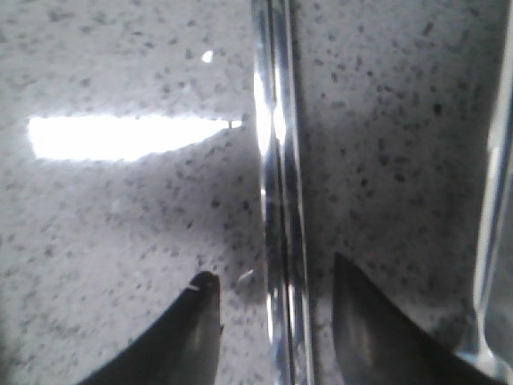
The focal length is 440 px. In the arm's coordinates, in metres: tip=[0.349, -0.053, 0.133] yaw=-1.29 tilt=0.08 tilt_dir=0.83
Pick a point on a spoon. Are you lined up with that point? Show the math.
Spoon: at (474, 350)
Going straight down, the gripper lands at: (283, 267)
Error right in the image ≈ 0.060 m
Error up in the image ≈ -0.029 m
Image right, in the arm's axes = (cos(yaw), sin(yaw)) = (cos(-1.29), sin(-1.29)) = (0.277, -0.961)
Image up, in the arm's axes = (-sin(yaw), cos(yaw)) = (0.961, 0.277)
Move = error right × image right + error up × image up = 0.060 × (0.277, -0.961) + (-0.029) × (0.961, 0.277) = (-0.011, -0.066) m
New position = tip + move = (0.349, -0.053) + (-0.011, -0.066) = (0.338, -0.119) m
Length of the move = √((-0.011)² + (-0.066)²) = 0.067 m
Lined up (within 0.02 m)? 0.067 ≥ 0.02, so no
